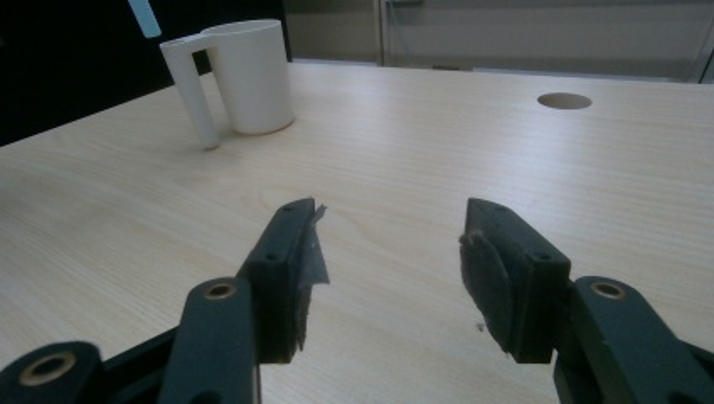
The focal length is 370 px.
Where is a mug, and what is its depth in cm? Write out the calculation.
Position in the image: (245, 76)
Opposite edges: (217, 25), (247, 134)
Apparent span = √((247 − 217)² + (134 − 25)²) = 113 px
True span ≈ 11.1 cm
Distance = focal length × true span / apparent span = 370 × 11.1 / 113 = 36.3 cm
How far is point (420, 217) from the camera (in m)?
0.23
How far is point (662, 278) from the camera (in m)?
0.17
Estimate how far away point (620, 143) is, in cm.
28.4
